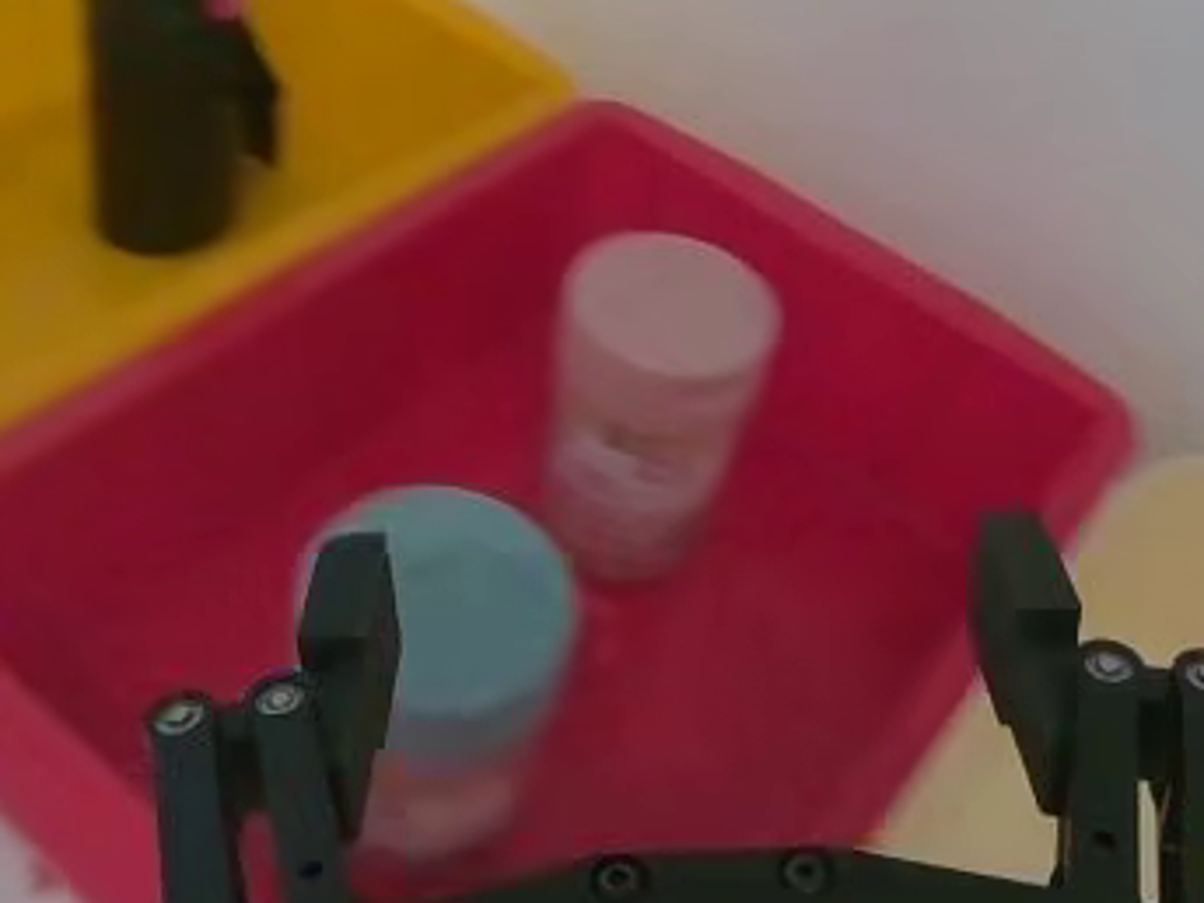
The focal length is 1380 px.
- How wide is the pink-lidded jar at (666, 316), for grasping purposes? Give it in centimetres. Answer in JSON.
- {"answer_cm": 4.4}
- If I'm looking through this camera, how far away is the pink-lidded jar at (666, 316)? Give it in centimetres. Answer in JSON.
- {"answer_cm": 31.1}
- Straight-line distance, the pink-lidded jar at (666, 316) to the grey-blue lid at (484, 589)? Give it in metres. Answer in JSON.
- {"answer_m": 0.088}
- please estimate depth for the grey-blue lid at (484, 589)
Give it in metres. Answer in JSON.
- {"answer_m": 0.244}
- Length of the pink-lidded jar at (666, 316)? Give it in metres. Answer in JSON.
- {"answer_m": 0.087}
